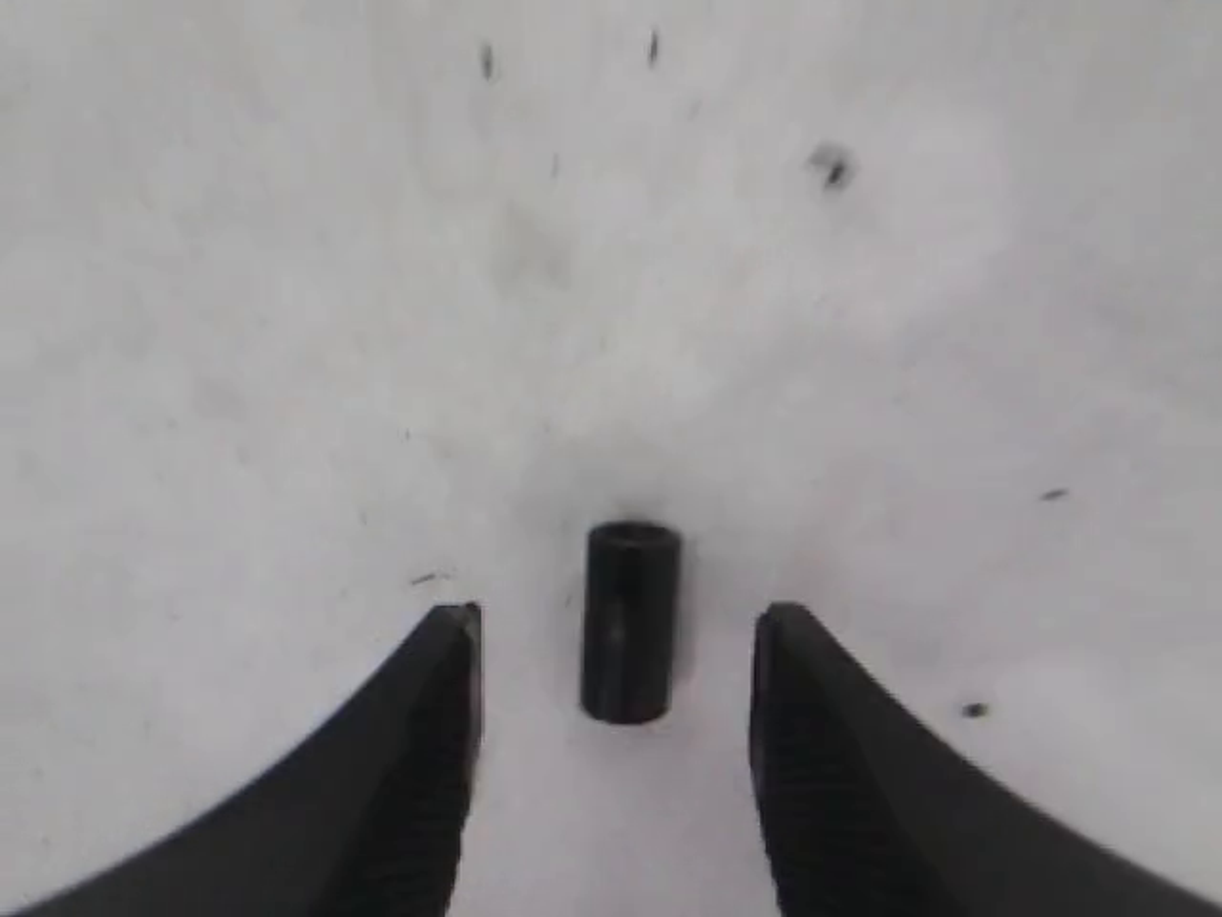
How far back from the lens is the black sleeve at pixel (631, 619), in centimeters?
Its depth is about 19.7 cm.

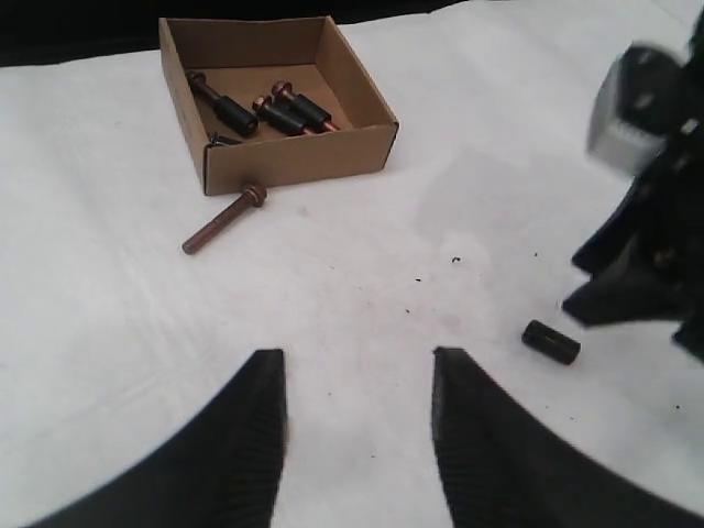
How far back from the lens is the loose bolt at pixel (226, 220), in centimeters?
Its depth is about 37.4 cm.

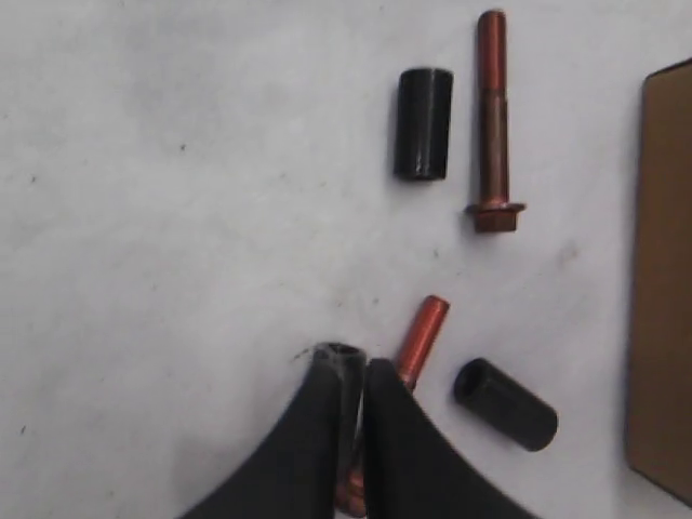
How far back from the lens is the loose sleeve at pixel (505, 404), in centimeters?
Its depth is about 19.3 cm.

